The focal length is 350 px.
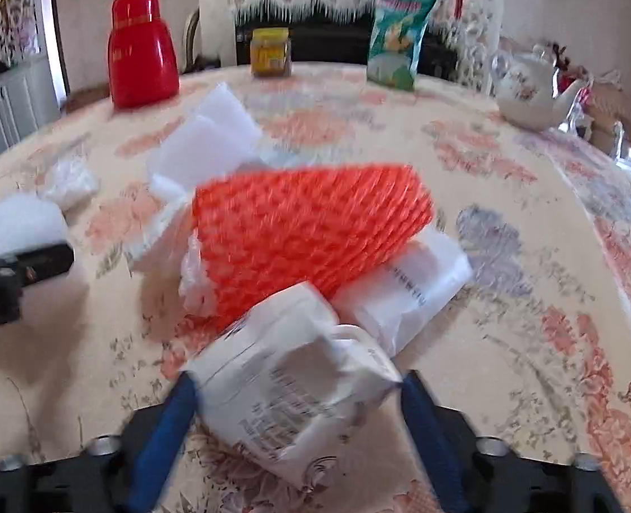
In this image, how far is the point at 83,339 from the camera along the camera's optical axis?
0.16 m

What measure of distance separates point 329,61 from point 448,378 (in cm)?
235.2

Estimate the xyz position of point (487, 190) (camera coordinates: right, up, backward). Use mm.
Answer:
(172, 69, -315)

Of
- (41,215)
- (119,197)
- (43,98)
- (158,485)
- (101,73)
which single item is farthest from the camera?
(101,73)

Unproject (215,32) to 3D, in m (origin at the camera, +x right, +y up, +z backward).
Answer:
(-0.703, 1.673, -2.108)

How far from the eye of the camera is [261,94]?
0.55 m

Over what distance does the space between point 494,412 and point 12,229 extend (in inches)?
10.47

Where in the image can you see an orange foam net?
(307, 223)

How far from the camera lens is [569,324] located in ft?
0.59

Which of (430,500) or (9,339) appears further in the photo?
(9,339)

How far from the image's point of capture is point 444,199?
0.29 meters

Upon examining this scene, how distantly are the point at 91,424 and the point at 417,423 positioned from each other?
14.1cm

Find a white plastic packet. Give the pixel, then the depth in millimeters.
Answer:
[414,284], 166 millimeters

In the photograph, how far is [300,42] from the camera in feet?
6.41

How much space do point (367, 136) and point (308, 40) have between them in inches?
79.07

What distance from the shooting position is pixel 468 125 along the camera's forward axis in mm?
487

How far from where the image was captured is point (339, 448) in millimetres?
99

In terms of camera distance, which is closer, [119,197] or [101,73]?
[119,197]

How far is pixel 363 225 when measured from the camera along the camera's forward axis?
0.15 meters

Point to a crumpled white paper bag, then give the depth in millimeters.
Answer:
[296,370], 101 millimeters
